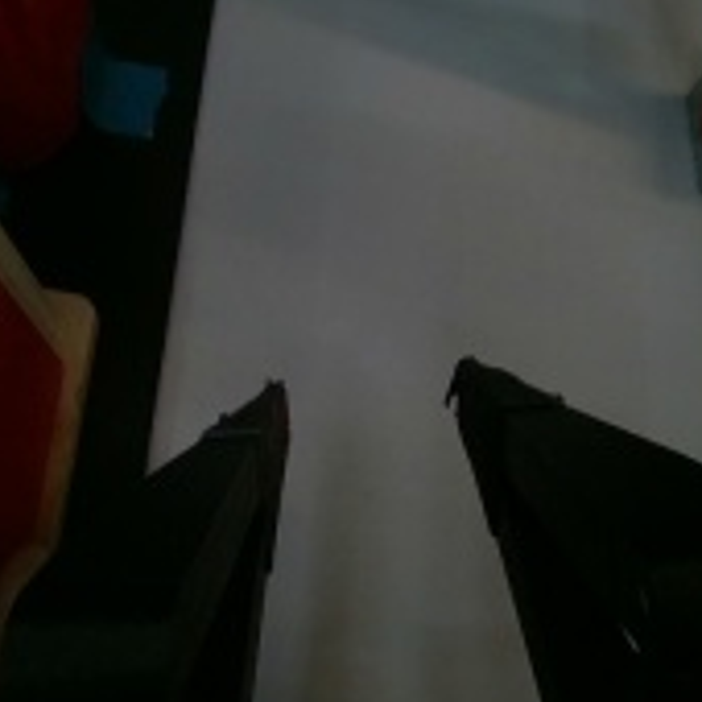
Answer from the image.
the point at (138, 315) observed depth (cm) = 20.7
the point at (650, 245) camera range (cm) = 23.3
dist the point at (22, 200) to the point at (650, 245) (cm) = 22.2
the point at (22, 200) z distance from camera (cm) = 21.1
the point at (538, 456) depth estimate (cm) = 10.0
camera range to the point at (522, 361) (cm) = 21.8
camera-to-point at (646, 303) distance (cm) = 22.8
